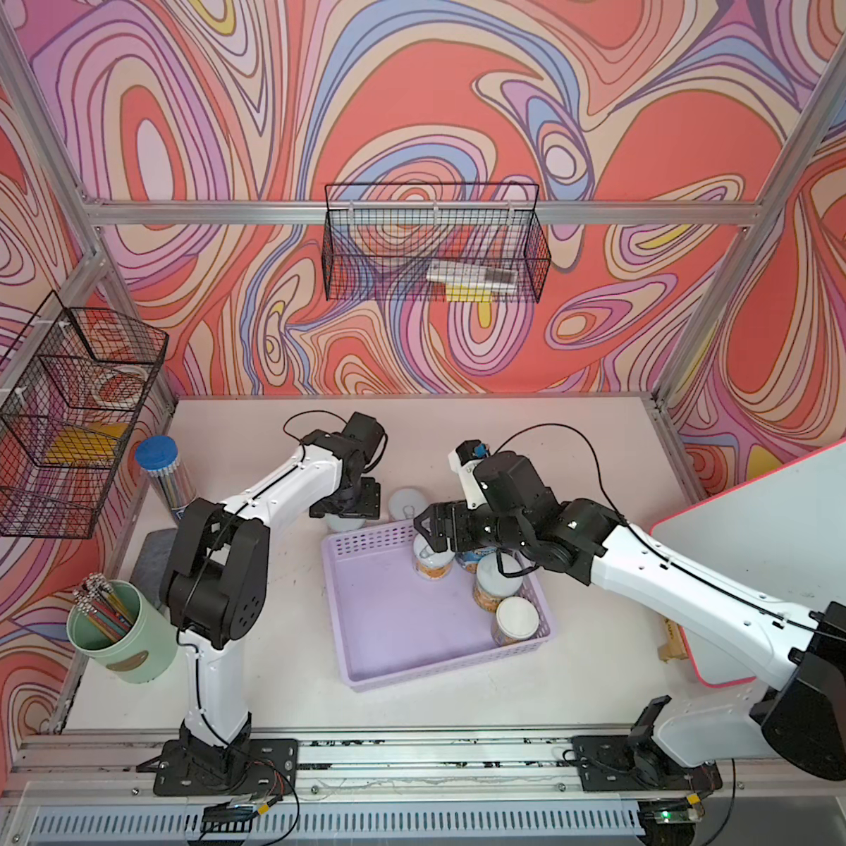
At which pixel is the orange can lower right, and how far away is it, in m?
(515, 617), 0.812 m
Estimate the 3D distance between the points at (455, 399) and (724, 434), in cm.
56.9
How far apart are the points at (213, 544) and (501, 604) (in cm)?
48.4
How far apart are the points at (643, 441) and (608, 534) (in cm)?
71.5
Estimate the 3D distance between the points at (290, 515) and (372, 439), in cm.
23.5
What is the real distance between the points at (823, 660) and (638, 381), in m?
0.88
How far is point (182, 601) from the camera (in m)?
0.52
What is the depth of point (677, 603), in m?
0.48
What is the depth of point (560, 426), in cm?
69.5
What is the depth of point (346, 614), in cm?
89.7
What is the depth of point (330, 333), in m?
1.13
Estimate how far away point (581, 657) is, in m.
0.85
